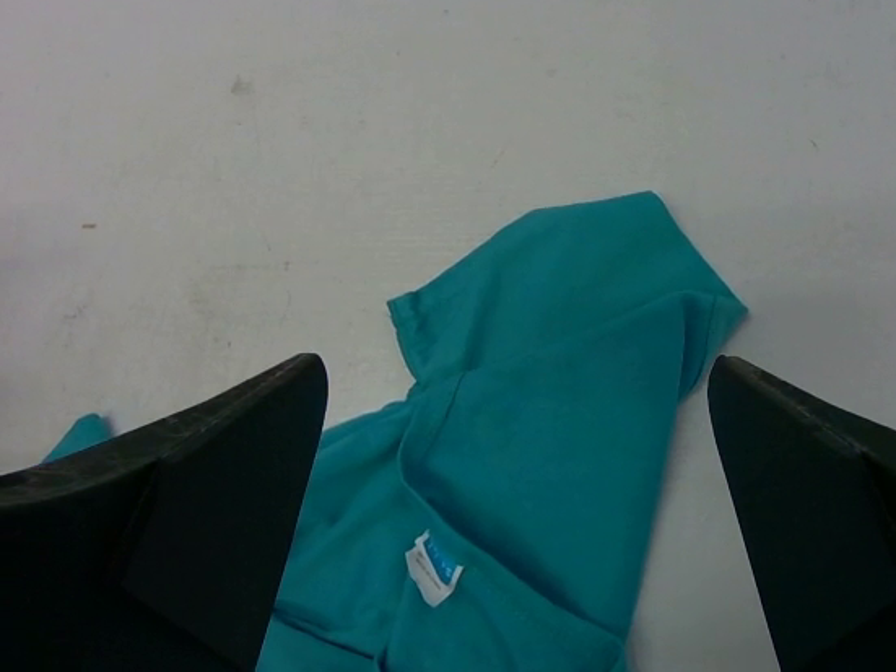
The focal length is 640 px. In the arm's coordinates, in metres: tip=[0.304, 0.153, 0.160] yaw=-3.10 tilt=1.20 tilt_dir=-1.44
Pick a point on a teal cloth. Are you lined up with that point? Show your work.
Teal cloth: at (555, 350)
Where the gripper would land if lowered straight down: (583, 424)
Offset right in the picture ≈ -0.013 m
Offset up in the picture ≈ 0.035 m
Picture right, in the arm's axes = (cos(yaw), sin(yaw)) = (cos(-3.10), sin(-3.10)) = (-0.999, -0.042)
Picture up, in the arm's axes = (-sin(yaw), cos(yaw)) = (0.042, -0.999)
Move = offset right · picture right + offset up · picture up = -0.013 · (-0.999, -0.042) + 0.035 · (0.042, -0.999) = (0.014, -0.034) m
New position = tip + move = (0.304, 0.153) + (0.014, -0.034) = (0.318, 0.119) m
Length of the move = √(0.014² + (-0.034)²) = 0.037 m
Lined up (within 0.02 m)? 0.037 ≥ 0.02, so no
